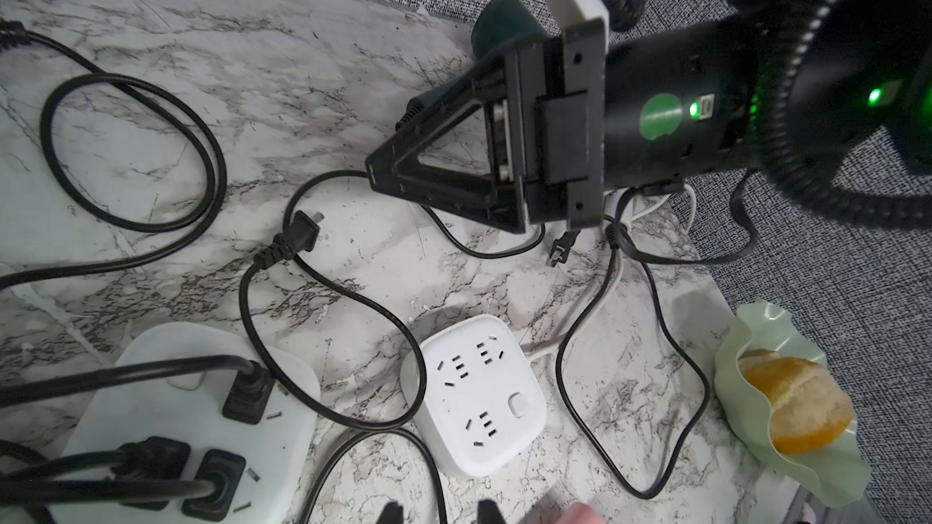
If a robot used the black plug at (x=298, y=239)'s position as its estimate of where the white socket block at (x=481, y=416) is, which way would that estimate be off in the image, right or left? left
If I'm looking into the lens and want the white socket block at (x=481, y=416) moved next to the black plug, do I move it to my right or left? right
